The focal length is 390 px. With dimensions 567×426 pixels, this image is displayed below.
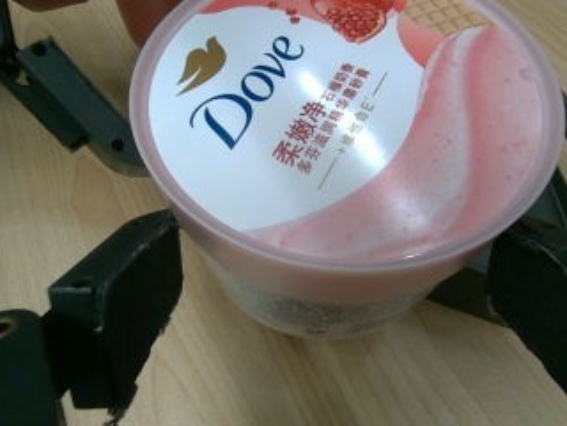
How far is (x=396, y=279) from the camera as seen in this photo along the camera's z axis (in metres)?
0.065

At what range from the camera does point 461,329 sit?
176 millimetres

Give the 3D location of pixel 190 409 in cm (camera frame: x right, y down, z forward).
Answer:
(-3.8, 8.1, 15.9)

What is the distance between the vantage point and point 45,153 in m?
0.228

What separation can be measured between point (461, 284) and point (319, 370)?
0.233ft

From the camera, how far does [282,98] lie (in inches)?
2.97

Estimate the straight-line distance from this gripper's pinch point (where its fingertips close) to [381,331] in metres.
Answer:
0.086

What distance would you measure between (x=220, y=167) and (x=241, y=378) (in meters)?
0.125

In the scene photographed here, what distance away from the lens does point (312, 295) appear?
0.071 m

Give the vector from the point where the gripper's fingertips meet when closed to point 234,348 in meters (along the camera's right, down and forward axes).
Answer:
(-0.034, 0.054, 0.059)

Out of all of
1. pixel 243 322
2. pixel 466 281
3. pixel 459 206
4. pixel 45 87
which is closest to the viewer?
pixel 459 206

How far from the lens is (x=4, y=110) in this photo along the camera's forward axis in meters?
0.245

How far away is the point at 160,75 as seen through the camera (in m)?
0.080

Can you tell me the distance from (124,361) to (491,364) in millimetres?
162

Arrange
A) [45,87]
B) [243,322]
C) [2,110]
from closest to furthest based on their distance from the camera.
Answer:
[45,87], [243,322], [2,110]

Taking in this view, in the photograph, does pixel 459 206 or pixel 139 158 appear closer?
pixel 459 206

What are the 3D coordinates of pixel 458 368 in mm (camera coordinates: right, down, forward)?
(77, 68, 167)

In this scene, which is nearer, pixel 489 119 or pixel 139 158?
pixel 489 119

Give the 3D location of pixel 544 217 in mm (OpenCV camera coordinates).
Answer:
(140, 2, 201)

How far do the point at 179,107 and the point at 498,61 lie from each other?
0.065 m

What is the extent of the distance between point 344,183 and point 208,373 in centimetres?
13.1

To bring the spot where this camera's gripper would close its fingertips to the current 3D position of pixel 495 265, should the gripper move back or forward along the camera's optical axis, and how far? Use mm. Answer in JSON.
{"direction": "back", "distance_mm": 28}

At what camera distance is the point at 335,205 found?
66 mm

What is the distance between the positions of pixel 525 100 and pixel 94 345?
0.089m

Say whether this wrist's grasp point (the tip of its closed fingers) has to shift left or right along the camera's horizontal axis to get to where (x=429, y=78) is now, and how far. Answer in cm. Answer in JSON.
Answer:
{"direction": "right", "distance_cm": 1.7}

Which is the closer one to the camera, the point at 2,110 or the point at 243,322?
the point at 243,322

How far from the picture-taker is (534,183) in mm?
68
